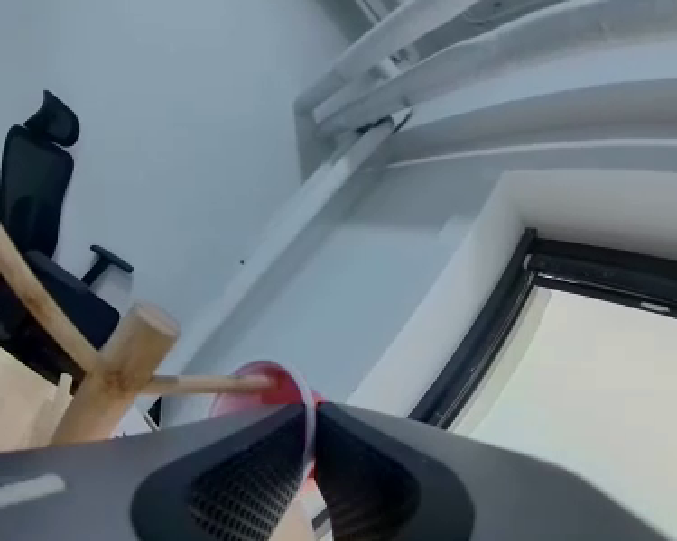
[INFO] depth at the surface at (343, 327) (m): 0.80
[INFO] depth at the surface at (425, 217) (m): 0.90
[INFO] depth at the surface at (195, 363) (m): 1.18
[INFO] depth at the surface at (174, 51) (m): 1.11
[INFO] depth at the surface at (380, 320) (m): 0.72
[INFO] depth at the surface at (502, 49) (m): 0.59
